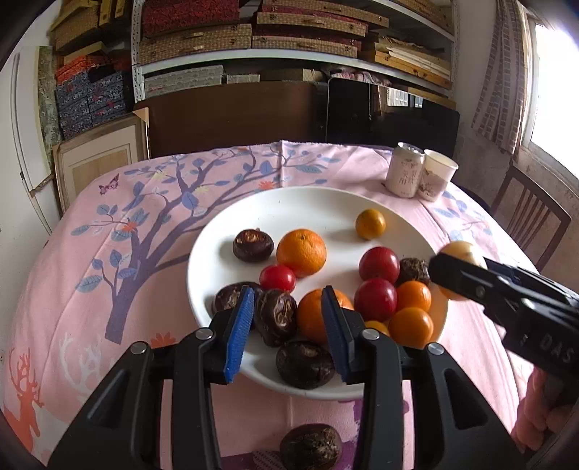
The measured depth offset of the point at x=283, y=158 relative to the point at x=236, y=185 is 0.071 metres.
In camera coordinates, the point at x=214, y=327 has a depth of 0.085 metres.
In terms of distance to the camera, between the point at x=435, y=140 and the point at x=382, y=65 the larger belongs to the point at x=435, y=140.
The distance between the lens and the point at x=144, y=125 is 0.770 metres.
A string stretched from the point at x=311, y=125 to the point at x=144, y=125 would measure 0.810 metres.
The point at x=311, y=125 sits 1.012 metres from the camera.
